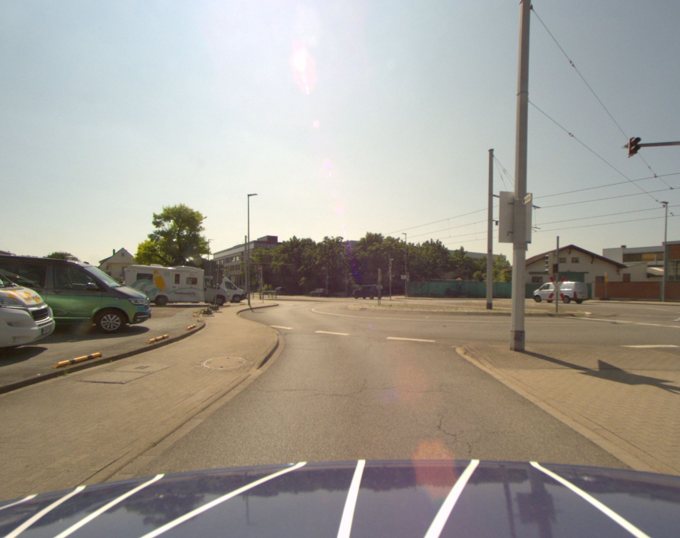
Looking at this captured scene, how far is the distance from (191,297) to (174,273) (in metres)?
1.96

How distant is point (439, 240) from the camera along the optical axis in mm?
74017

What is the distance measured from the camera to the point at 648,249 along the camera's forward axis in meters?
75.0

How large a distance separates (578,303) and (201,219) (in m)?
50.5

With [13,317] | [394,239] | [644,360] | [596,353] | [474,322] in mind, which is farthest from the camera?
[394,239]

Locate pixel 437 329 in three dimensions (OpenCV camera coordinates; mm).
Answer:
(4112, 2501, 13606)

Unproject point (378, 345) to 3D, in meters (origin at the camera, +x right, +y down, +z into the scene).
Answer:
(1.24, 2.39, 10.32)

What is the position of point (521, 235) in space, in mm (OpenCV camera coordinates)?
(4091, -745, 7284)

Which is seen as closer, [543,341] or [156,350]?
[156,350]

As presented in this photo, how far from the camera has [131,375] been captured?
6520 millimetres

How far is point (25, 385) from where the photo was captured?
5.49 meters

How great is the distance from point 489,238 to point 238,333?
1583cm

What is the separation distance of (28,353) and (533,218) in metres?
11.7

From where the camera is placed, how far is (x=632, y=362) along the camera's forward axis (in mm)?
7044

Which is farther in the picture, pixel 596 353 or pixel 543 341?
pixel 543 341

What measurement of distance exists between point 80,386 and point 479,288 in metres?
43.6

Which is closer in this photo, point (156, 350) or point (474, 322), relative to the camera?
point (156, 350)

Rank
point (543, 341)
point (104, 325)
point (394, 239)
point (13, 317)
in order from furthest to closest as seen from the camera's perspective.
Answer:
point (394, 239) → point (543, 341) → point (104, 325) → point (13, 317)

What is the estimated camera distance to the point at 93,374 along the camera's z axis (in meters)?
6.47

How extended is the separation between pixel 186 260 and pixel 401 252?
121 feet

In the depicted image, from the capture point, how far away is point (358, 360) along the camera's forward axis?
827 cm

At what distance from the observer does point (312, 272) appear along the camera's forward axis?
2615 inches

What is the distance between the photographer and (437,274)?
214 ft
